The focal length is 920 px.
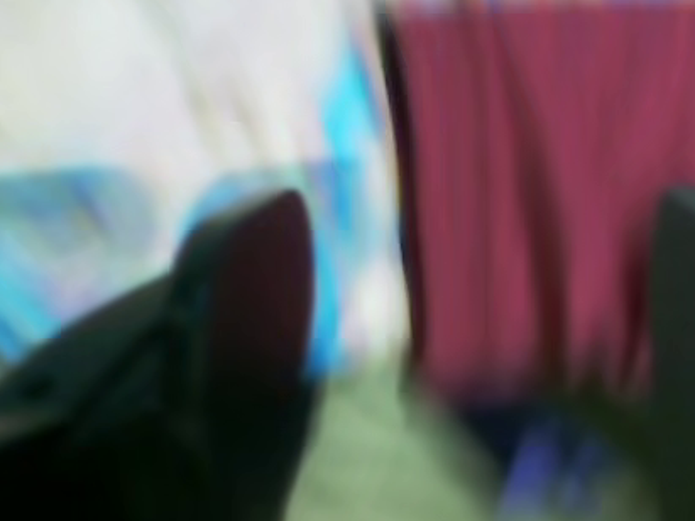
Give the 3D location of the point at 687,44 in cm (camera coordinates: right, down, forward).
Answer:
(7.7, -4.9, 19.9)

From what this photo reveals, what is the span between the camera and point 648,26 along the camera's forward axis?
0.19 meters

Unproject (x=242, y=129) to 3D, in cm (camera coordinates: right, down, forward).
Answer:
(-1.7, -2.3, 16.8)

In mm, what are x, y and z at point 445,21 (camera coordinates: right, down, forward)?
(19, -45, 175)

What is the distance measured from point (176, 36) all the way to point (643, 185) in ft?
0.36

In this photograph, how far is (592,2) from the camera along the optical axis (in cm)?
18.7

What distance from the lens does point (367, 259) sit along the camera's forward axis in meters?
0.18

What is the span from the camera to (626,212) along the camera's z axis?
0.682 ft

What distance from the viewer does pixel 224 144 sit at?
0.17m

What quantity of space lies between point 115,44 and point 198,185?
0.086 ft

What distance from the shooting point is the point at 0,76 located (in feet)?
0.49

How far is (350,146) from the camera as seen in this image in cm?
17.6

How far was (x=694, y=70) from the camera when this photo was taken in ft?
0.67

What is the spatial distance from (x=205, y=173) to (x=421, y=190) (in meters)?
0.04

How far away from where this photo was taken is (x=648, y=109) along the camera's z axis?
201 mm
